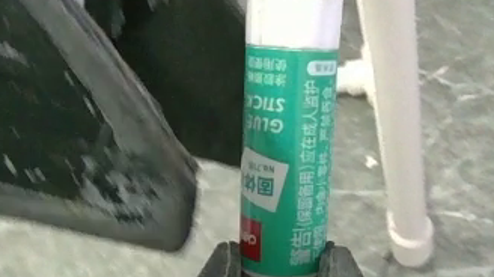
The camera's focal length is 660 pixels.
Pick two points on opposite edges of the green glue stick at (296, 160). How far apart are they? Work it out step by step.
Real span ≈ 1.9 cm
Endpoints: (242, 157), (331, 163)
Span in pixels = √((331 - 242)² + (163 - 157)²) = 89 px
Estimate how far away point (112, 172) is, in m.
0.102
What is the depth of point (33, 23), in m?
0.100
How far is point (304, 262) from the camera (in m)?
0.140
